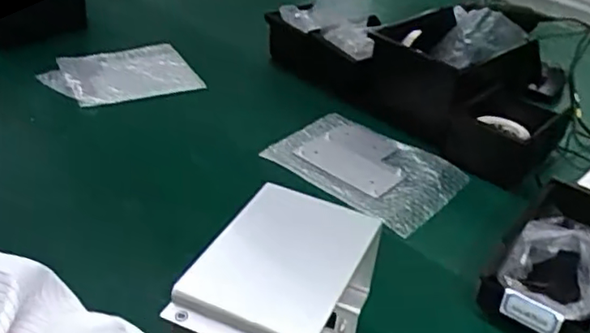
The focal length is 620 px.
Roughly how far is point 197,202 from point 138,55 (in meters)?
0.349

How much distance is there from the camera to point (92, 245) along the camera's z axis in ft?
2.473

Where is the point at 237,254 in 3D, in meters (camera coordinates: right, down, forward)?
(-0.046, 0.069, 0.490)

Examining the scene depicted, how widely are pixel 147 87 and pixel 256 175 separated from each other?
245 mm

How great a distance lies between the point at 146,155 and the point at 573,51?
84.2 cm

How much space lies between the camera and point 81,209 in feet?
2.585

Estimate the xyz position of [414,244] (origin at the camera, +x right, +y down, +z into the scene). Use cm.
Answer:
(12.7, 8.2, 66.2)

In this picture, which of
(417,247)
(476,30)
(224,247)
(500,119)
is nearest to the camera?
(224,247)

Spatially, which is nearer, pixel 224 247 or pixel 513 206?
pixel 224 247

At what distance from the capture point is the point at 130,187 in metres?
0.736

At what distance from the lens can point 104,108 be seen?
2.731 ft

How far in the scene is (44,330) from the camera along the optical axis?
0.340 m

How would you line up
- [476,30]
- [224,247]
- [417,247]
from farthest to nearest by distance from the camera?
[476,30], [417,247], [224,247]

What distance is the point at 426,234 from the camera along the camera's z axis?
68.0cm

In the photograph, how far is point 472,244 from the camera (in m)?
0.634

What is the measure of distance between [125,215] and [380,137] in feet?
1.098

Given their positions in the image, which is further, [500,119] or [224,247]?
[500,119]

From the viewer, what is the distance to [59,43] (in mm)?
947

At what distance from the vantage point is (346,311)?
53.7 centimetres

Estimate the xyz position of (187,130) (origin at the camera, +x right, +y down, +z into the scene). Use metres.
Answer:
(-0.138, -0.046, 0.800)

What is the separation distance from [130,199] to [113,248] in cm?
6.0

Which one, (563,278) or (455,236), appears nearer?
(563,278)

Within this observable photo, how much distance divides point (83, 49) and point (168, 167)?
344 millimetres
